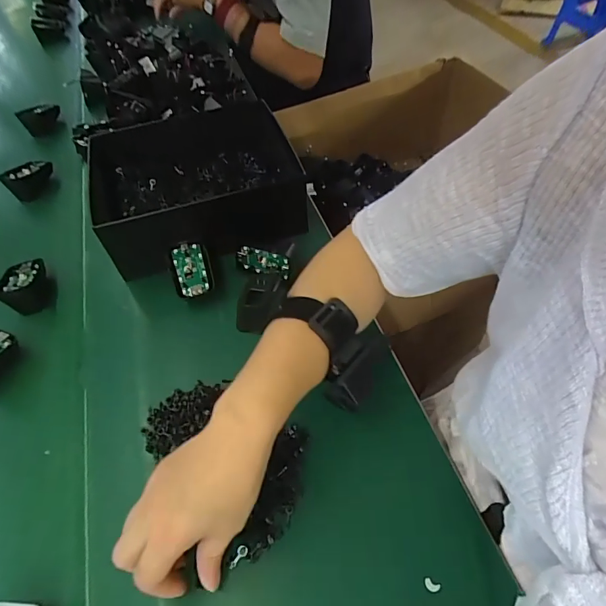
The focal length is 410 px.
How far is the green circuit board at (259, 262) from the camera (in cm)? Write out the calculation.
Edge pixels: (235, 256), (290, 268)
Physical size ≈ 6.4 cm
Apparent size = √((290 - 235)² + (268 - 256)²) = 56 px
Depth = focal length · physical size / apparent size = 410 · 6.4 / 56 = 46.9 cm
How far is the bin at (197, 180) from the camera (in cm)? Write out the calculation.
Edge pixels: (91, 223), (302, 166)
Physical size ≈ 27.5 cm
Apparent size = √((302 - 91)² + (223 - 166)²) = 219 px
Depth = focal length · physical size / apparent size = 410 · 27.5 / 219 = 51.5 cm
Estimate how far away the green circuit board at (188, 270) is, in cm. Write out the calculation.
Edge pixels: (185, 242), (197, 296)
Physical size ≈ 6.2 cm
Apparent size = √((197 - 185)² + (296 - 242)²) = 55 px
Depth = focal length · physical size / apparent size = 410 · 6.2 / 55 = 46.2 cm
